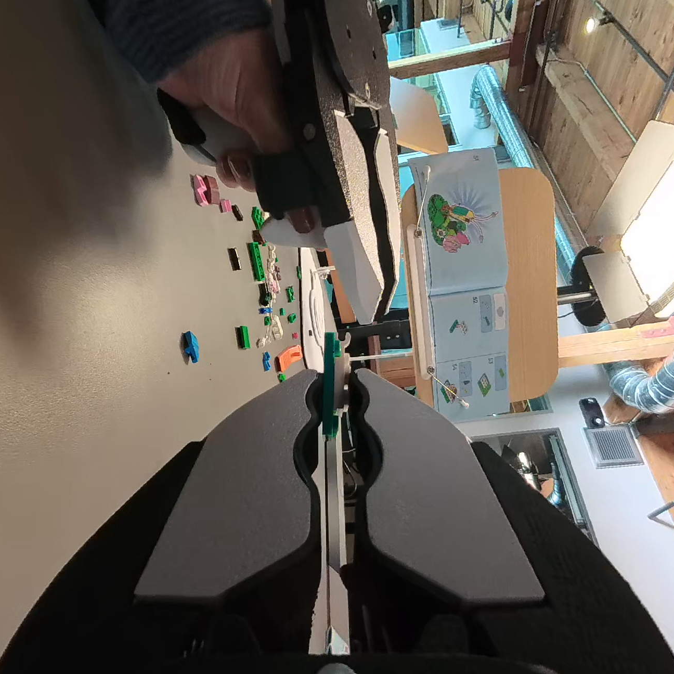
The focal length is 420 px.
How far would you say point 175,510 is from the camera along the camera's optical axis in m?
0.07

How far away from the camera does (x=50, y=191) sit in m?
0.15

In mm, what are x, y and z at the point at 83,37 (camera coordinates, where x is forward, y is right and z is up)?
(191, -102, 116)

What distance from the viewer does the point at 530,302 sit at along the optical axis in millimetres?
651

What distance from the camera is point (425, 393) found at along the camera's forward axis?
2.053 feet

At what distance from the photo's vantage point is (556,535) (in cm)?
6.7

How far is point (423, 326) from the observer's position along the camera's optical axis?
0.61m

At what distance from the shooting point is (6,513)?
0.11 m

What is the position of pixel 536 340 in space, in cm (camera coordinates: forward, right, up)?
(65.5, 31.3, -1.5)

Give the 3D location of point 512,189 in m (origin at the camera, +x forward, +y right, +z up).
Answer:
(0.641, 0.254, 0.200)

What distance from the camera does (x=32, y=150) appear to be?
148 millimetres

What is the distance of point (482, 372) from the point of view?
639 millimetres
